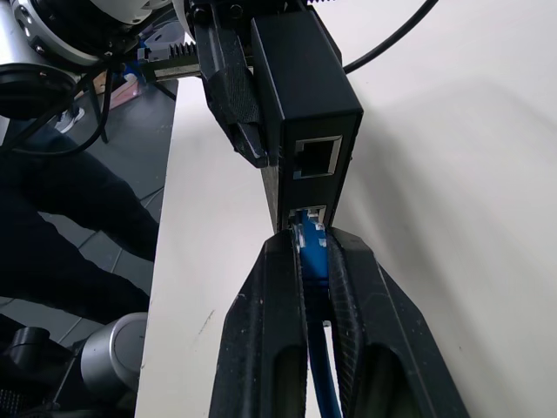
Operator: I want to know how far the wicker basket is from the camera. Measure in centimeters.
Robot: Wicker basket not visible
Operator: How far back from the lens is the point at (181, 349) (centimeters)?
Robot: 20.7
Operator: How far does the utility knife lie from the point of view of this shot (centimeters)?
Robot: No utility knife visible
Operator: Find a small black box and give the pixel.
Robot: (304, 79)
Operator: How far off is the point at (309, 136) from the point at (321, 130) (centimeters)?
Robot: 0.3
